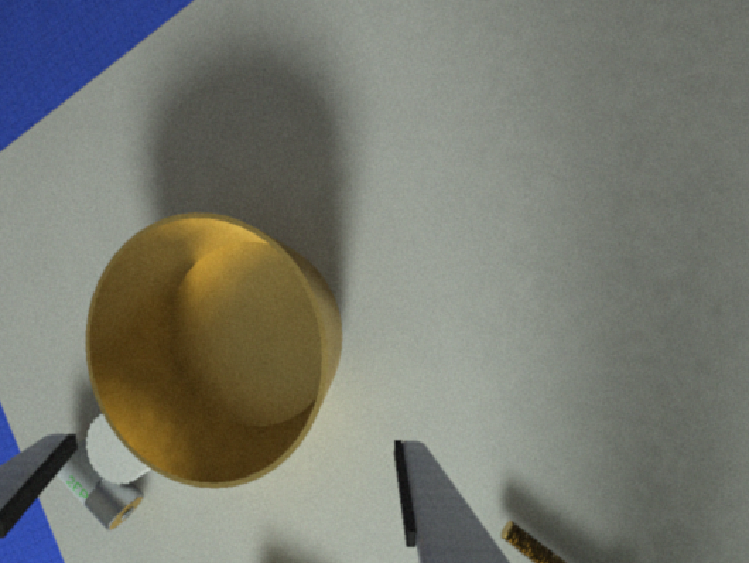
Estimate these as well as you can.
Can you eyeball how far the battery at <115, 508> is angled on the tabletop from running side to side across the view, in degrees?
around 37°

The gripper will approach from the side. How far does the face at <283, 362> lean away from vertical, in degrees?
around 90°

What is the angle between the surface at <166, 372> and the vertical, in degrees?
around 11°

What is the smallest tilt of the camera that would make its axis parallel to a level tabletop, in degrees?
around 76°

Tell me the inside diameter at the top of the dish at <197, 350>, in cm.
around 12.3 cm

